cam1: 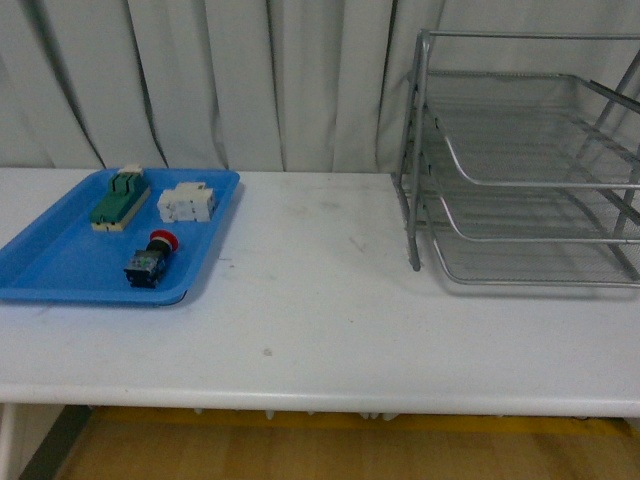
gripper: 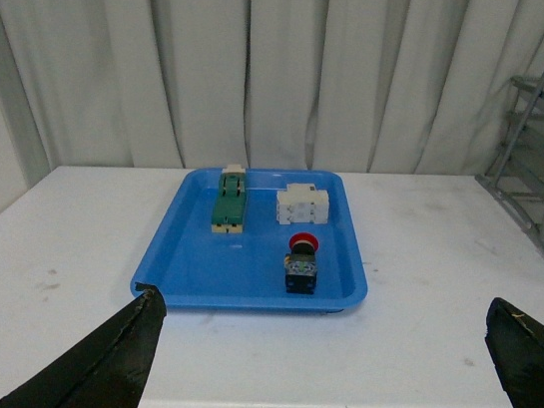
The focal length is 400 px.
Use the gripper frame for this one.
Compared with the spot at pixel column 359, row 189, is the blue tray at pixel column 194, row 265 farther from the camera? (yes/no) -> No.
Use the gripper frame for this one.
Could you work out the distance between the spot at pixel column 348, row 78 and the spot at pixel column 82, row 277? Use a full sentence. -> distance from the spot at pixel column 348, row 78 to the spot at pixel column 82, row 277 is roughly 488 mm
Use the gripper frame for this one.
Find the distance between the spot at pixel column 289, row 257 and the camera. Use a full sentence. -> The distance between the camera and the spot at pixel column 289, row 257 comes out to 476 mm.
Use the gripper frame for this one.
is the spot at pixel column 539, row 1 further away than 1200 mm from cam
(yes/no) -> No.
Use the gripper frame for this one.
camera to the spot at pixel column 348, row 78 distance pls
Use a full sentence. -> The spot at pixel column 348, row 78 lies at roughly 643 mm from the camera.
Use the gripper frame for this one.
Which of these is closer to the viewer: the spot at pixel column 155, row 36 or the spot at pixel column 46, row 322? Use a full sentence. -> Measured from the camera, the closer of the spot at pixel column 155, row 36 and the spot at pixel column 46, row 322 is the spot at pixel column 46, row 322.
